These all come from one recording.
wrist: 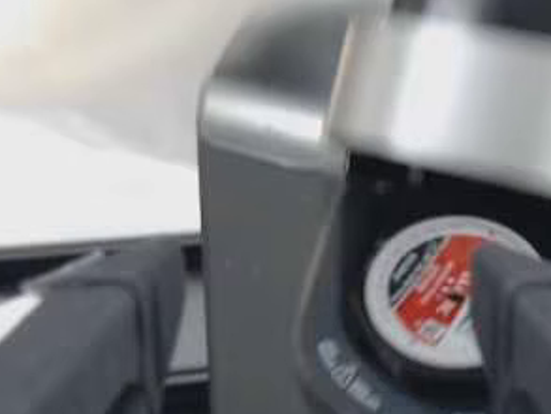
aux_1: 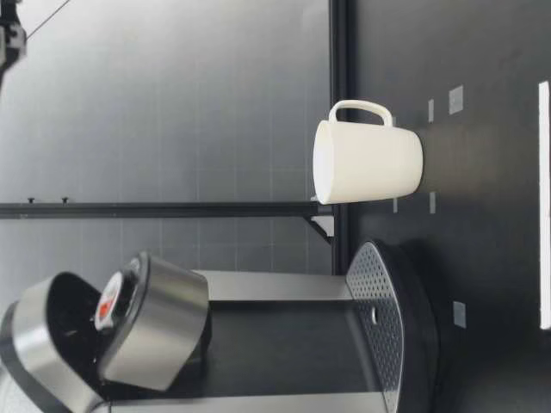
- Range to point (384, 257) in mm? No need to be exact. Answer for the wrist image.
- Approx. 317 millimetres.
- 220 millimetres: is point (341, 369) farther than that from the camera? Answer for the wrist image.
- Yep.
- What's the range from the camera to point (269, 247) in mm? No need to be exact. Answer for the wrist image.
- Approx. 413 millimetres.
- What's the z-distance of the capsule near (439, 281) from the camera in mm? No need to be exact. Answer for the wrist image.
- Approx. 311 millimetres.
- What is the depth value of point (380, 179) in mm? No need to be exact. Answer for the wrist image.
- Approx. 325 millimetres.
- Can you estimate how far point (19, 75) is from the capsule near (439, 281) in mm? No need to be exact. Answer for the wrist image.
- Approx. 790 millimetres.
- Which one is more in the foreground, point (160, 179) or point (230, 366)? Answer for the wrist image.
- Point (230, 366).
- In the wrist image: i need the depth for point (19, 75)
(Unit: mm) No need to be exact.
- Approx. 1044 millimetres.
